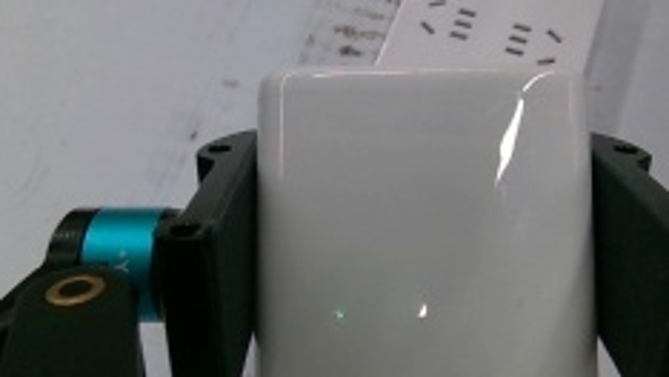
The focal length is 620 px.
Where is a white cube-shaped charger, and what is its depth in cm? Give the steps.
Position in the image: (430, 298)
Opposite edges: (261, 251), (590, 251)
Size in the image = 590 - 261 = 329 px
Real size ~ 4.0 cm
Distance from the camera = focal length * real size / size in the image = 620 * 4.0 / 329 = 7.5 cm
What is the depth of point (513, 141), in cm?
7.6
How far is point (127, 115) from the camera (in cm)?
30.5
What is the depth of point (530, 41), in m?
0.272
